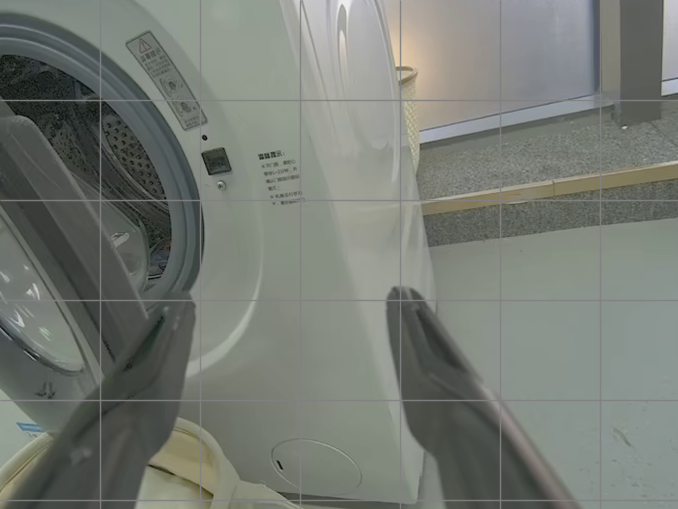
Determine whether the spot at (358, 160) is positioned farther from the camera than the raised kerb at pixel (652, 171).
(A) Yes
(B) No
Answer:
B
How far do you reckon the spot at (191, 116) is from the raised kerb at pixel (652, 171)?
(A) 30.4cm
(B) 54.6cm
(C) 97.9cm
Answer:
C
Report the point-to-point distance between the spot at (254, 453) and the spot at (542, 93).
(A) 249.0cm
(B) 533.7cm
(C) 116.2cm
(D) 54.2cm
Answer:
C
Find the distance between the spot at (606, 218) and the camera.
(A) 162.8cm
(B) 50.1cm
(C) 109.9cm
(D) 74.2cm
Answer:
C
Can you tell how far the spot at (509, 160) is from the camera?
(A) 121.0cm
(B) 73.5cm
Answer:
A
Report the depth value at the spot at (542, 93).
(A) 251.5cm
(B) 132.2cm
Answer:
B
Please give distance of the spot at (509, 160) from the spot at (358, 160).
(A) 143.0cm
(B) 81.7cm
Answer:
B
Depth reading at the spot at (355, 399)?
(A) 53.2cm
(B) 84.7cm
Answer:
A
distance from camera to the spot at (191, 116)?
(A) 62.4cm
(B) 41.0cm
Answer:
B
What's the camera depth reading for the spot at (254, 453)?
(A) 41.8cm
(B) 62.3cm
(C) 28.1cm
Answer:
B
